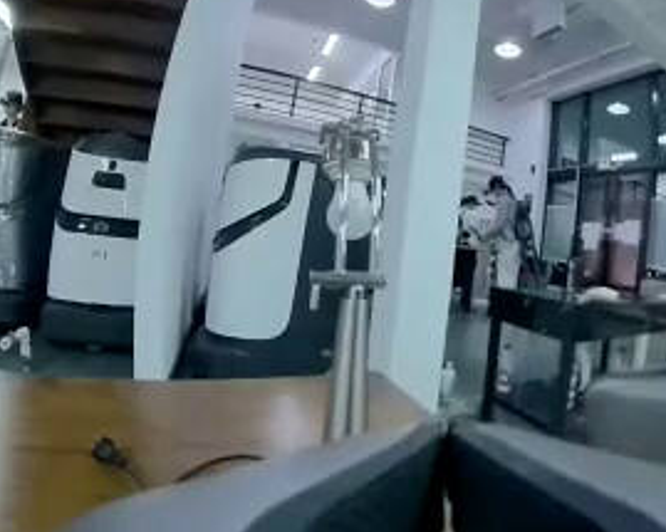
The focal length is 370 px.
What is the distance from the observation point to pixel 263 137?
551.6 cm

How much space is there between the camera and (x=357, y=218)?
29.4cm

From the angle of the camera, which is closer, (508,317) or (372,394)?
(372,394)

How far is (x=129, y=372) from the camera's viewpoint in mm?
1599

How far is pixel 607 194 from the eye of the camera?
489.5 cm

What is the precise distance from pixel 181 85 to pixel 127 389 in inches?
38.78

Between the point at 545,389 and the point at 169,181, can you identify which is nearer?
the point at 169,181

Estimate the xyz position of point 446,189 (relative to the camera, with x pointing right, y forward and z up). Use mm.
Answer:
(377, 1197, 260)

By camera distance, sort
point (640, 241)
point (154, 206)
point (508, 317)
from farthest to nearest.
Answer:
1. point (640, 241)
2. point (508, 317)
3. point (154, 206)

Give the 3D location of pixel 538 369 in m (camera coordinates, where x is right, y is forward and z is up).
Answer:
(0.889, 1.465, -0.485)

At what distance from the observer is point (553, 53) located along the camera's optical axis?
482.2 cm

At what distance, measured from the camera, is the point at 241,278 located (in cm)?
150.3

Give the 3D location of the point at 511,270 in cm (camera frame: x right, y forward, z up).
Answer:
(158.6, 309.0, -6.0)

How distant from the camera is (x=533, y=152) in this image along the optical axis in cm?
570.0

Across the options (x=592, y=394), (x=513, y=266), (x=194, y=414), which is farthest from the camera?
(x=513, y=266)

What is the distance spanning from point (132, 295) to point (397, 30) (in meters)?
5.652

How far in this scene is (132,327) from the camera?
1799 mm

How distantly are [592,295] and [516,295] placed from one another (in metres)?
0.298

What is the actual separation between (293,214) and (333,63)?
6.037 metres

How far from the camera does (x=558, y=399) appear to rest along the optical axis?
111.4 centimetres

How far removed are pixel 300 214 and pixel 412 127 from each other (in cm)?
57.2

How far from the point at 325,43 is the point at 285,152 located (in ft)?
18.901
